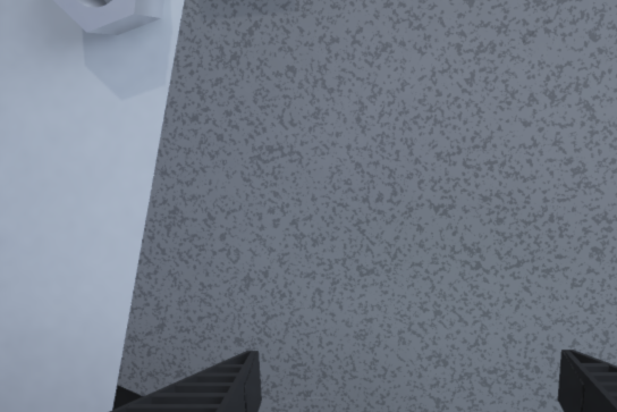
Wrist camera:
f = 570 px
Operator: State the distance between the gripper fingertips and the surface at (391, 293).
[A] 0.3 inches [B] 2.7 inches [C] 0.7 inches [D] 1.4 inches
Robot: B
